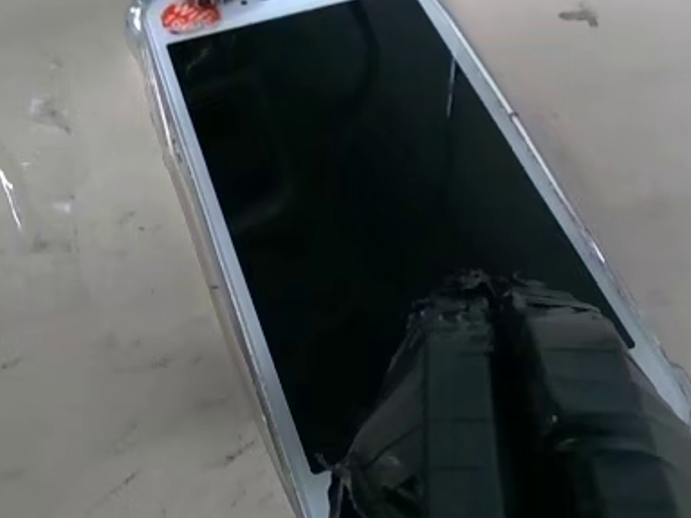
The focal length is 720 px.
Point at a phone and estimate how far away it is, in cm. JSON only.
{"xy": [311, 190], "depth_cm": 12.4}
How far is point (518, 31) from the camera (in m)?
0.145
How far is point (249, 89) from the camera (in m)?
0.134
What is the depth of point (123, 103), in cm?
13.1
